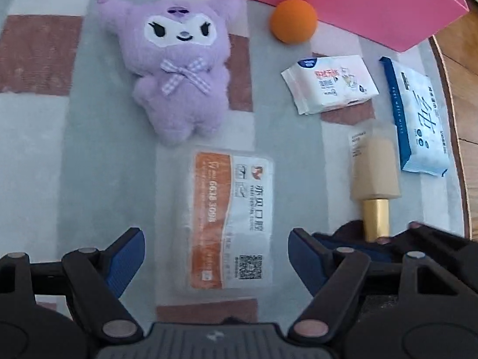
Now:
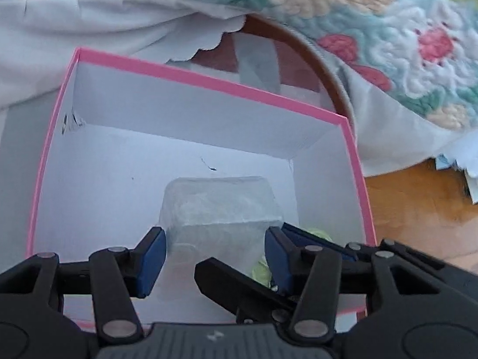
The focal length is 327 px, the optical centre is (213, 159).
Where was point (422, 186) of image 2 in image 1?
[477, 23]
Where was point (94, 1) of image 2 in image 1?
out of view
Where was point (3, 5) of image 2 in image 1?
out of view
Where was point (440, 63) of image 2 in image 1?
out of view
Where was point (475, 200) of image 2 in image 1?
out of view
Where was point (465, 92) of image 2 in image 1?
out of view
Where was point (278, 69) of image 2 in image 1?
out of view
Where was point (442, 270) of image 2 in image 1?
on the gripper
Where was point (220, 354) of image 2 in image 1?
on the gripper
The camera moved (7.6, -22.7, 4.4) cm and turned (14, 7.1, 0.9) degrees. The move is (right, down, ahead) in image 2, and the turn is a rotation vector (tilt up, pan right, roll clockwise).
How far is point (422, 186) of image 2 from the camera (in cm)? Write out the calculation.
In image 1: (477, 23)
Lens distortion: too large to triangulate
Depth ≈ 57.5 cm
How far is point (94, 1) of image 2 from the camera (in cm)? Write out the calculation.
In image 1: out of view, so can't triangulate
Depth ≈ 27.5 cm
